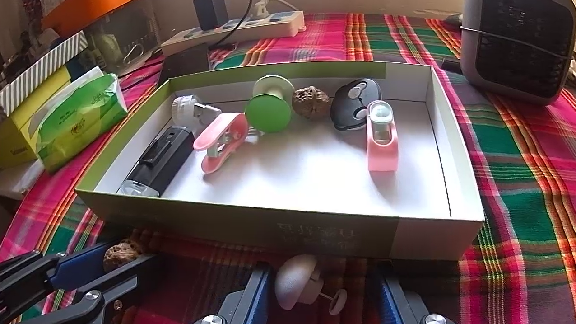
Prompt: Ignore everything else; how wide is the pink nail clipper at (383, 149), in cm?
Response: 1.8 centimeters

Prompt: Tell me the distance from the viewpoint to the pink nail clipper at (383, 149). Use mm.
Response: 152 millimeters

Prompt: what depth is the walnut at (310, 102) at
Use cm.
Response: 18.8 centimeters

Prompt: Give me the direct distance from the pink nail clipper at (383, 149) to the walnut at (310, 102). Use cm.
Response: 6.8 centimeters

